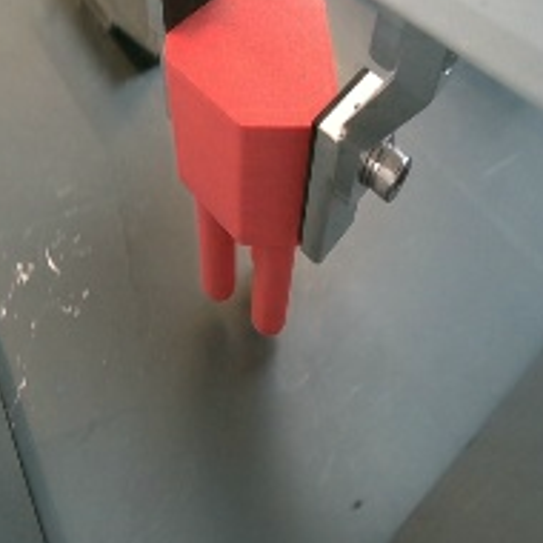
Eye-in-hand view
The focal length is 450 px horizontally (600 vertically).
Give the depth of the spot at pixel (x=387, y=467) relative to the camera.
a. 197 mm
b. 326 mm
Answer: a. 197 mm
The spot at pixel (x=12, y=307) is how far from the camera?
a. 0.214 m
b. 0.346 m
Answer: a. 0.214 m
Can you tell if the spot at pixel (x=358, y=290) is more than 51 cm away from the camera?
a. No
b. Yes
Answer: a. No
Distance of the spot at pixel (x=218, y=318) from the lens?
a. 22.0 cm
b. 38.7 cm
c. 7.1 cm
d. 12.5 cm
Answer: a. 22.0 cm
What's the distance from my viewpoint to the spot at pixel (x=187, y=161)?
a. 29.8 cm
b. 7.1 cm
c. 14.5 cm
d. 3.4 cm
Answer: c. 14.5 cm
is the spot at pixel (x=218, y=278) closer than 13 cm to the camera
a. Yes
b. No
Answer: b. No
